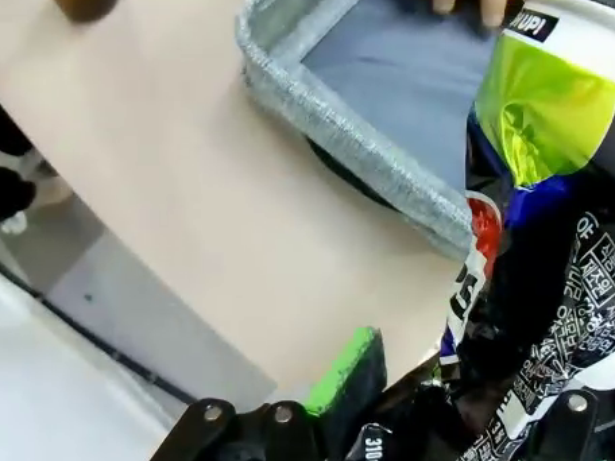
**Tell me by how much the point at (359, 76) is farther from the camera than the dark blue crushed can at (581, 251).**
25.6 centimetres

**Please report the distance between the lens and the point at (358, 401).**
13.1 centimetres

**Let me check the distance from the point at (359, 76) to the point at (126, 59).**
18.1 centimetres

